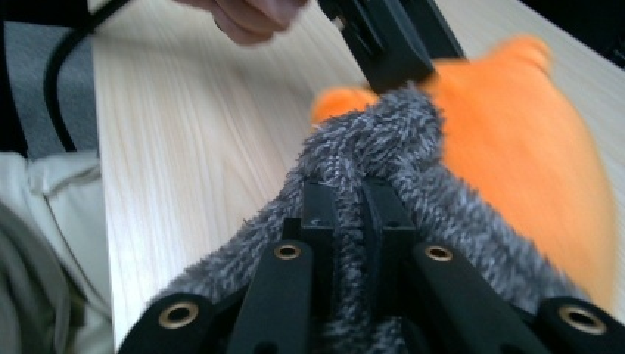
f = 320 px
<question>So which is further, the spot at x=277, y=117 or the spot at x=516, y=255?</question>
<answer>spot at x=277, y=117</answer>
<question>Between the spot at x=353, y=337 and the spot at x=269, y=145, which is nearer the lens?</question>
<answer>spot at x=353, y=337</answer>
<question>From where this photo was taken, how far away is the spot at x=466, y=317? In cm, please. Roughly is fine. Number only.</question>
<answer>5</answer>
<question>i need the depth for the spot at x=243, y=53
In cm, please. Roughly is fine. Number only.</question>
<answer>28</answer>
